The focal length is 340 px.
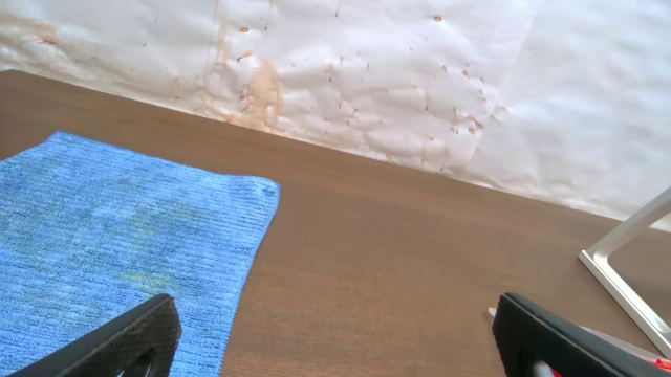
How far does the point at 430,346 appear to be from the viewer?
304 mm

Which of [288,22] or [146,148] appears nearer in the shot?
[146,148]

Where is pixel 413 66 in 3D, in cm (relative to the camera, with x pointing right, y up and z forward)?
(13.9, 20.1, 55.2)

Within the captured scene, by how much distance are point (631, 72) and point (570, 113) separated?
10.2cm

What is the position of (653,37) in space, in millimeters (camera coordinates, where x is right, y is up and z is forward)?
(505, 237, 526)

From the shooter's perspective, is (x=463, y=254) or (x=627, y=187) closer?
(x=463, y=254)

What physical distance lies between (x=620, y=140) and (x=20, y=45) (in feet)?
3.404

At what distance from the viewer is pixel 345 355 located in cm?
27.5

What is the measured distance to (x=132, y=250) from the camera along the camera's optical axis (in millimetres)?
308

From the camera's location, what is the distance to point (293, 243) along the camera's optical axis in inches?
14.74

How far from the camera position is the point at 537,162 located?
0.622m

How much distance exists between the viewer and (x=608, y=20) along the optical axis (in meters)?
0.517

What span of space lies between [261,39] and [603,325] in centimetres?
59.7

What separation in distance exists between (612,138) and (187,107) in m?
0.755

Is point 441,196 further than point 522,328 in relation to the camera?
Yes

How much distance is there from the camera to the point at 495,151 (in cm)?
61.3

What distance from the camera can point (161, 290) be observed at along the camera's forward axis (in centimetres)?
28.1

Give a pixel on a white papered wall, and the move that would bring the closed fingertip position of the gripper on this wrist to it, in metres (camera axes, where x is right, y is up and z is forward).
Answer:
(420, 85), offset (0.154, 0.210, 0.469)
